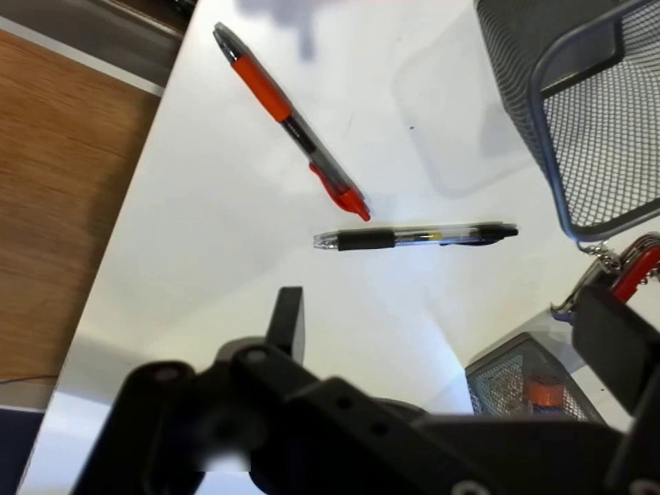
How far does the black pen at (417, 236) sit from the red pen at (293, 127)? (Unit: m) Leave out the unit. 0.116
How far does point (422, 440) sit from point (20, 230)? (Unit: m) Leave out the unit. 1.354
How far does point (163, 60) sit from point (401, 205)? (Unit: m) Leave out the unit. 0.408
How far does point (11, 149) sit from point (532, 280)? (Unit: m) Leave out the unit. 1.102
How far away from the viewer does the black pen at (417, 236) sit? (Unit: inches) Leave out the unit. 13.5
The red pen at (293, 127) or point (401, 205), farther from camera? point (401, 205)
